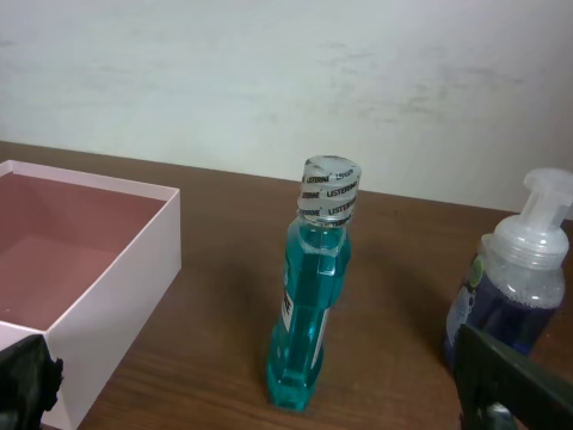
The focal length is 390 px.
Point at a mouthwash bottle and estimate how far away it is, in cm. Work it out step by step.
Position in the image: (318, 245)
Opposite edges: (283, 278), (341, 287)
Span in pixels = sqrt((341 - 283)^2 + (287 - 278)^2) = 59 px
Real span: about 3.3 cm
Distance = focal length * real span / span in pixels = 390 * 3.3 / 59 = 21.8 cm
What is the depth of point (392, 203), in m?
0.582
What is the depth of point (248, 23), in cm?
53.6
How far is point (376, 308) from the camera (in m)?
0.375
